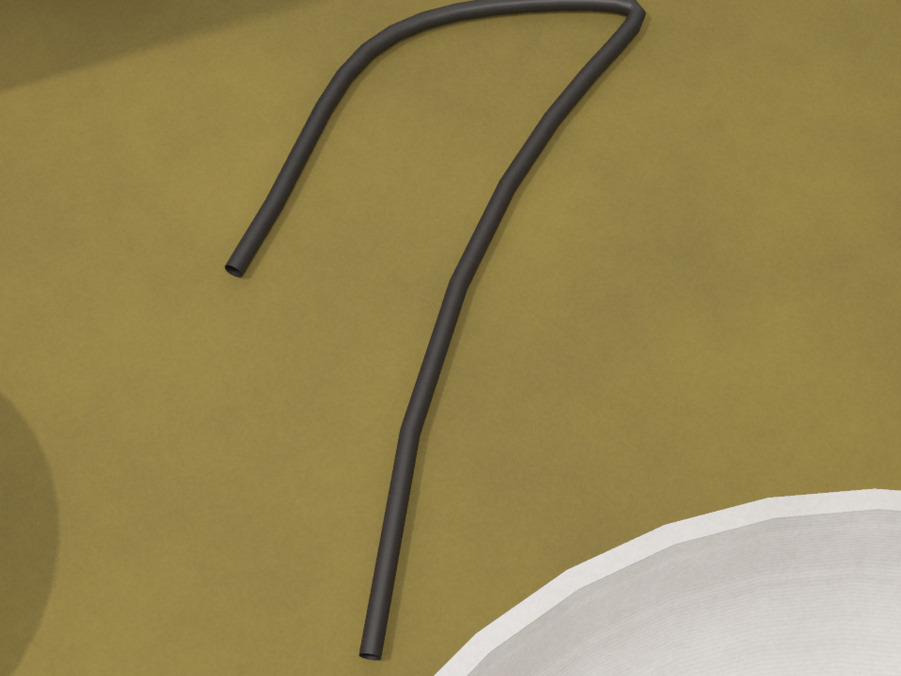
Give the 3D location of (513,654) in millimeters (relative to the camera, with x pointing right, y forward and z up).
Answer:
(9, 186, -43)

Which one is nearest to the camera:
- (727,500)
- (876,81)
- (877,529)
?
(877,529)

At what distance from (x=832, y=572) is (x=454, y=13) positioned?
0.15 metres

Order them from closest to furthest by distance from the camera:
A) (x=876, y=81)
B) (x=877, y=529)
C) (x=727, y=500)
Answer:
(x=877, y=529)
(x=727, y=500)
(x=876, y=81)

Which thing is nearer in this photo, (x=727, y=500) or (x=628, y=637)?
(x=628, y=637)

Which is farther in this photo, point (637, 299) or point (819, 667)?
point (637, 299)

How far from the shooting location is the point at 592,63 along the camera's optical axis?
0.955 feet

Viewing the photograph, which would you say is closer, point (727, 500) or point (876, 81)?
point (727, 500)

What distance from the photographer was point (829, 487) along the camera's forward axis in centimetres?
25.0

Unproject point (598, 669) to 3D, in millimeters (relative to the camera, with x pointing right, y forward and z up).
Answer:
(21, 200, -48)

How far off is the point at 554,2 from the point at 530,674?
16.1cm

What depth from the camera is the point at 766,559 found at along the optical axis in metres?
0.20

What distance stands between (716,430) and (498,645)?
0.288ft

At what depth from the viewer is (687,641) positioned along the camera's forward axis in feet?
0.67

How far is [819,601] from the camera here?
205 mm

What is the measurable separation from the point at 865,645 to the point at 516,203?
113 mm

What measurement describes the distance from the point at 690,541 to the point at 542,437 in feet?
0.22

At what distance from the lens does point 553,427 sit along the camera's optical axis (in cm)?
25.5

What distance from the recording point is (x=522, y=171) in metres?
0.28

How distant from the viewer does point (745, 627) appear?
0.21m

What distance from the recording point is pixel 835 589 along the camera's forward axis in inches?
8.02

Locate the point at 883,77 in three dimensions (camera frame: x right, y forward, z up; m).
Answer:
(0.093, 0.296, 0.056)
